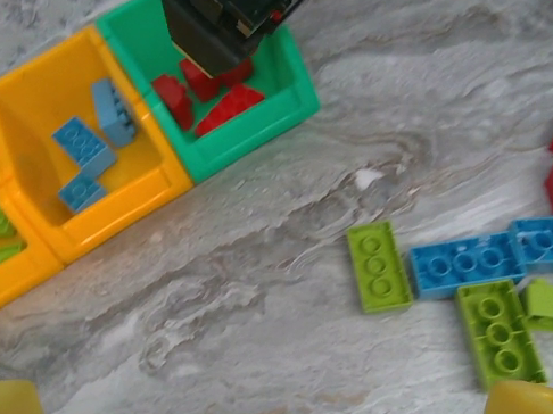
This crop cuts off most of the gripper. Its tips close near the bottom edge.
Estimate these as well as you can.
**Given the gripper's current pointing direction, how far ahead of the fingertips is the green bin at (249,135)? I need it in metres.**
0.286 m

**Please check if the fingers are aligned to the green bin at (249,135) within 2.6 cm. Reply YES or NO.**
YES

